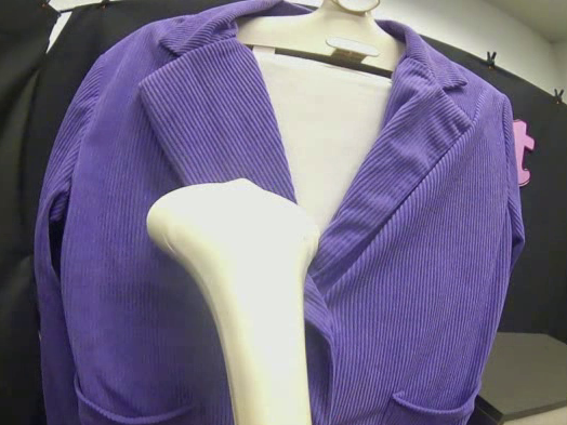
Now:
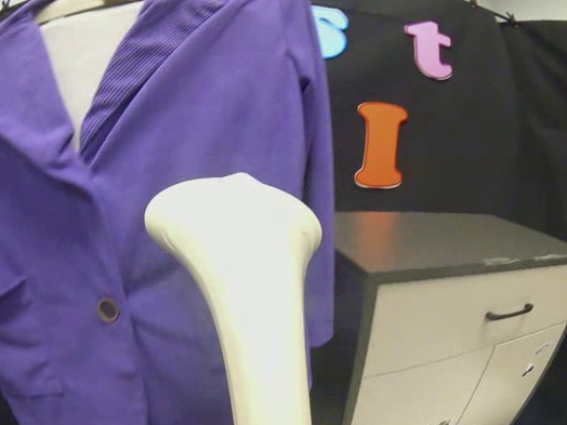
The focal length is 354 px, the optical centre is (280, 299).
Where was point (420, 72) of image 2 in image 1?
hidden
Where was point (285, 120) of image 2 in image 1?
[494, 279]
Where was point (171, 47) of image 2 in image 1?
[425, 167]
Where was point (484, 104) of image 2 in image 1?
[549, 213]
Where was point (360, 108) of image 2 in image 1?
hidden
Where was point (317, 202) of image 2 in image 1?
[484, 351]
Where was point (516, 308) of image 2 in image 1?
out of view
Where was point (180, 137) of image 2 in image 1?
[417, 282]
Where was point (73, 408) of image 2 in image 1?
out of view
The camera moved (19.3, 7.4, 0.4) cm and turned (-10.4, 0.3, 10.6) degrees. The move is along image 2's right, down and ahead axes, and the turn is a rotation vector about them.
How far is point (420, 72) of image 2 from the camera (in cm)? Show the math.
In image 1: hidden, so can't triangulate
Depth ≈ 88.4 cm
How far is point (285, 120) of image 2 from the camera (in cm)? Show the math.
In image 1: (494, 279)
Lens distortion: too large to triangulate
Depth ≈ 28.8 cm
